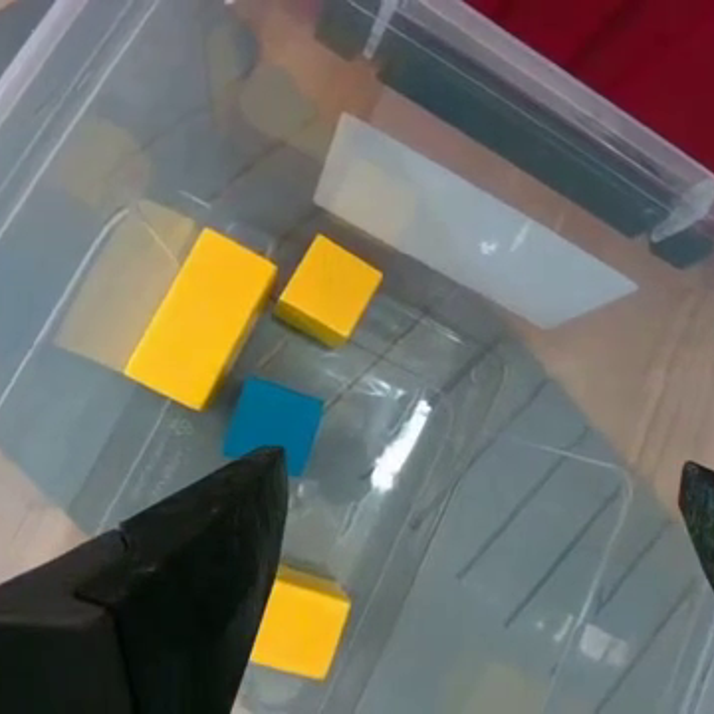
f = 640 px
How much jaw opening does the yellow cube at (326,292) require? 0.030m
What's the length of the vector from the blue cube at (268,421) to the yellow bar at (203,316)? 0.049m
